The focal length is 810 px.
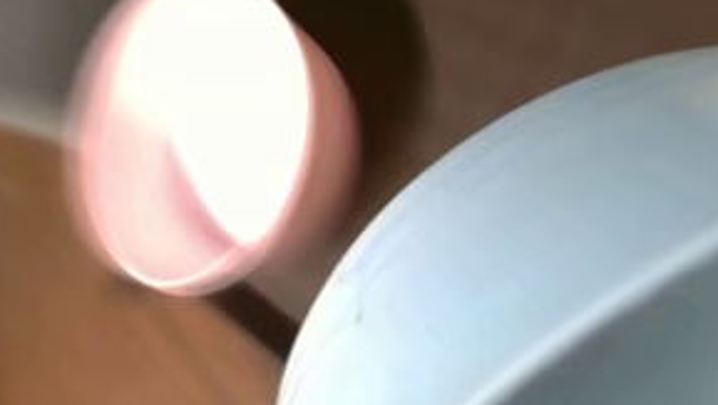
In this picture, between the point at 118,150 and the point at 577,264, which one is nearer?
the point at 577,264

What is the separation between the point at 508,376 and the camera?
0.067 m

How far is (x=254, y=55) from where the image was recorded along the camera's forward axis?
12.44 inches

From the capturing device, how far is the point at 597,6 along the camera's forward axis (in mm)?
264

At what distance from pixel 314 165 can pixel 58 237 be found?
7.56 inches

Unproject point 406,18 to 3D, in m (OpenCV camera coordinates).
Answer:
(0.016, -0.067, 0.302)

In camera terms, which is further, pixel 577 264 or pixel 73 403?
pixel 73 403

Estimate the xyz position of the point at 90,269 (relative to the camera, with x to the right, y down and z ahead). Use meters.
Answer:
(-0.136, 0.034, 0.393)

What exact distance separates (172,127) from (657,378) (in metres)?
0.261

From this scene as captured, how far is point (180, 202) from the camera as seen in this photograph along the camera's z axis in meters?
0.348

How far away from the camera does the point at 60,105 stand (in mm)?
358

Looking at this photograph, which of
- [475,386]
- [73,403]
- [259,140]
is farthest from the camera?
[73,403]

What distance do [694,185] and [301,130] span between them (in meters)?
0.207

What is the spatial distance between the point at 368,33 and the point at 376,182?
0.057 m

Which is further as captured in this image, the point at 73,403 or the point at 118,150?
the point at 73,403

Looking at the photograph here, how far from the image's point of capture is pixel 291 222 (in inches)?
11.27

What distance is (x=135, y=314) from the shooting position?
371 millimetres

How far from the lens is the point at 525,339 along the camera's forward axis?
0.224ft

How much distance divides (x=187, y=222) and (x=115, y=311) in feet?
0.238

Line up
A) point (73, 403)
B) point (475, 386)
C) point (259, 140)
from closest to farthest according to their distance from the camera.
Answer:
point (475, 386)
point (259, 140)
point (73, 403)

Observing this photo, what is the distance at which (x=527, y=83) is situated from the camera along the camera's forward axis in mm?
273

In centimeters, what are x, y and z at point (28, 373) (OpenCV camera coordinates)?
(-17.8, 9.2, 41.3)

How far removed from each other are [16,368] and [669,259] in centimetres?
42.3
